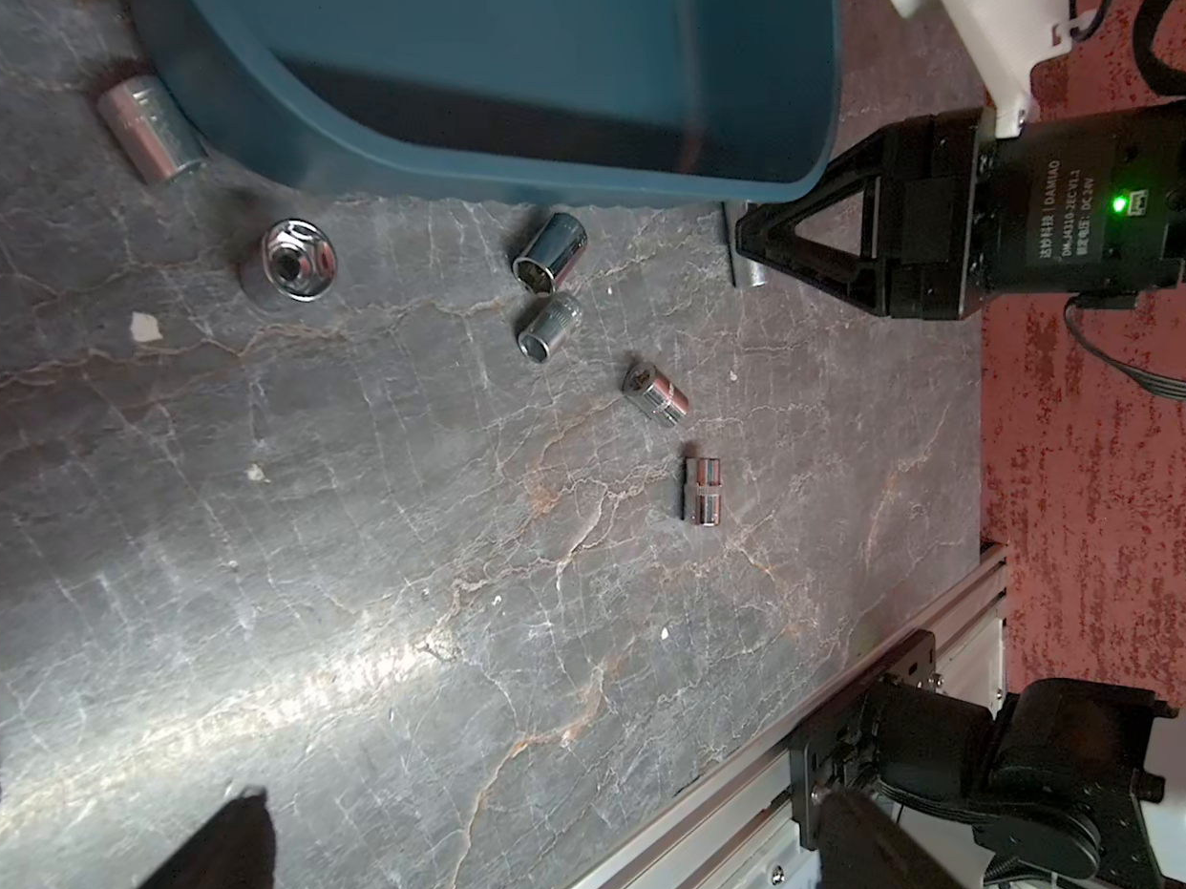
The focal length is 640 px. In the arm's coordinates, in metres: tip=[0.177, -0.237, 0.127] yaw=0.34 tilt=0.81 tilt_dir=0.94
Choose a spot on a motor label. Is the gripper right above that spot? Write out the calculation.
Motor label: at (1048, 209)
Where the gripper would land: (270, 633)
Error right in the image ≈ 0.217 m
Error up in the image ≈ 0.124 m
Image right, in the arm's axes = (cos(yaw), sin(yaw)) = (cos(0.34), sin(0.34)) = (0.943, 0.333)
Image up, in the arm's axes = (-sin(yaw), cos(yaw)) = (-0.333, 0.943)
Move = error right × image right + error up × image up = 0.217 × (0.943, 0.333) + 0.124 × (-0.333, 0.943) = (0.163, 0.189) m
Target = tip + move = (0.177, -0.237) + (0.163, 0.189) = (0.340, -0.048) m
Distance to move = √(0.163² + 0.189²) = 0.250 m
Lined up (within 0.02 m)? 0.250 ≥ 0.02, so no
